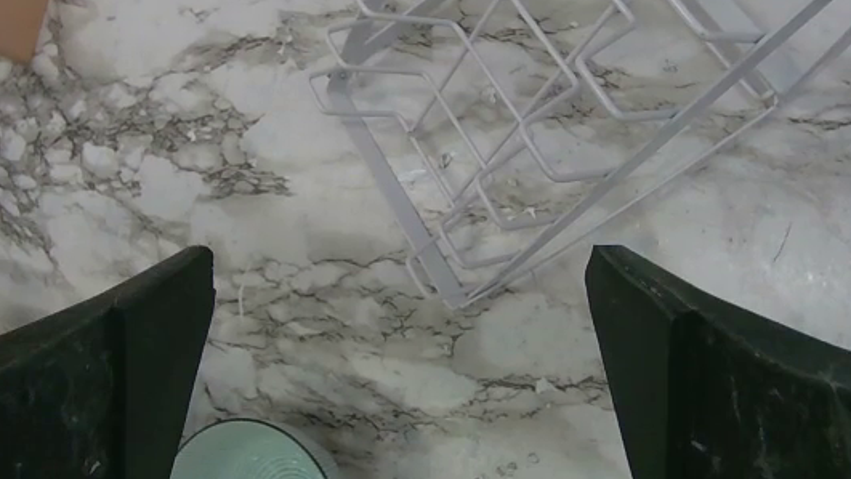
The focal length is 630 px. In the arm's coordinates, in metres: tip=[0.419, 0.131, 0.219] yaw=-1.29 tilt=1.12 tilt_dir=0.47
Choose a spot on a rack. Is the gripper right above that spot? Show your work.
Rack: at (478, 239)
Going straight down, the gripper lands at: (546, 282)
Offset right in the picture ≈ -0.036 m
Offset up in the picture ≈ 0.025 m
Picture right, in the arm's axes = (cos(yaw), sin(yaw)) = (cos(-1.29), sin(-1.29)) = (0.277, -0.961)
Picture up, in the arm's axes = (-sin(yaw), cos(yaw)) = (0.961, 0.277)
Move = offset right × picture right + offset up × picture up = -0.036 × (0.277, -0.961) + 0.025 × (0.961, 0.277) = (0.014, 0.042) m
Target = tip + move = (0.419, 0.131) + (0.014, 0.042) = (0.433, 0.173) m
Distance to move = √(0.014² + 0.042²) = 0.044 m
Lined up (within 0.02 m)? 0.044 ≥ 0.02, so no
